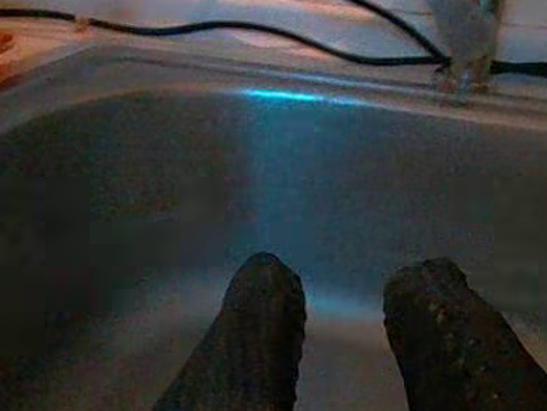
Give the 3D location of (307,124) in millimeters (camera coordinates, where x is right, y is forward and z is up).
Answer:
(22, 373, 53)

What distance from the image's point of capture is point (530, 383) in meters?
0.064

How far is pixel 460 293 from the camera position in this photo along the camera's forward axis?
8.3 centimetres

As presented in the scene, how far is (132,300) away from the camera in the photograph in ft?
1.270

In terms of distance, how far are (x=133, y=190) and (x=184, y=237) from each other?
53 millimetres

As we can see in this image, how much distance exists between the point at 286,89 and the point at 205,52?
0.272ft

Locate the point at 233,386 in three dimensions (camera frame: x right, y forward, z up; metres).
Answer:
(-0.005, 0.065, -0.021)

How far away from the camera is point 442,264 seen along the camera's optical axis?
0.313 feet

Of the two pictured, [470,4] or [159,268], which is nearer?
[470,4]

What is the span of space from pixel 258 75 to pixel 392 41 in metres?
0.109

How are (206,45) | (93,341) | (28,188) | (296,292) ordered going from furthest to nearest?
(206,45) > (93,341) > (28,188) > (296,292)

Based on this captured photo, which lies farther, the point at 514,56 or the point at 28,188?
the point at 514,56

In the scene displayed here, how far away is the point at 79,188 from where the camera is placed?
13.17 inches

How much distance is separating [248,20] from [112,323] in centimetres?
24.6

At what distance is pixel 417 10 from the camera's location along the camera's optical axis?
1.357 ft

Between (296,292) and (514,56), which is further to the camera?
(514,56)

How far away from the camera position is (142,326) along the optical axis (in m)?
0.389

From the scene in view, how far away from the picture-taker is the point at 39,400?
318 millimetres

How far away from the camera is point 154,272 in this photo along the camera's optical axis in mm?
398

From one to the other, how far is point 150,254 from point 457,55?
0.241 metres

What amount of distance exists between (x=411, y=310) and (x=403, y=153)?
0.949ft

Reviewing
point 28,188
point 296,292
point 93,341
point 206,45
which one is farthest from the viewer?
point 206,45

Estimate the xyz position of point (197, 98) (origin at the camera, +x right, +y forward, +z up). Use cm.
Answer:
(-4.9, 37.0, 6.8)
